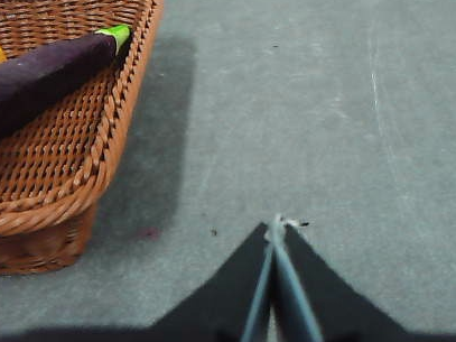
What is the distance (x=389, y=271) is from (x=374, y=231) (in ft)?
0.093

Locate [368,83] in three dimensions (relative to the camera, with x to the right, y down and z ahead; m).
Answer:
(0.118, -0.074, 0.415)

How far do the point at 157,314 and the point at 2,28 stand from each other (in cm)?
30.8

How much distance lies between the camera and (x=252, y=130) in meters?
0.372

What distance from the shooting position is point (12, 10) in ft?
1.436

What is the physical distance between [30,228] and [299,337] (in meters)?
0.164

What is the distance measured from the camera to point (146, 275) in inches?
10.90

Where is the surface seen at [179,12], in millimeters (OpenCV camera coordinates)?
(-54, -175, 556)

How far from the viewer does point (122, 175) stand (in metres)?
0.341

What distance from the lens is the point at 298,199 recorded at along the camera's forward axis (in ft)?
1.026

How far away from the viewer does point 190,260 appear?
28.2 cm

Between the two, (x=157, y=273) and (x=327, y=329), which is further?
(x=157, y=273)

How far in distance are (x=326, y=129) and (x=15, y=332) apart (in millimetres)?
230

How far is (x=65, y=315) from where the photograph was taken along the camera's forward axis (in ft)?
0.856

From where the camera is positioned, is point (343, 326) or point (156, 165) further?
point (156, 165)

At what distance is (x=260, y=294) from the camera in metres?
0.097

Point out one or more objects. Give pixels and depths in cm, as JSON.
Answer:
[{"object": "green stem", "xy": [119, 34], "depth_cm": 42.8}]

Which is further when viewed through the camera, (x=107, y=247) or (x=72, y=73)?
(x=72, y=73)
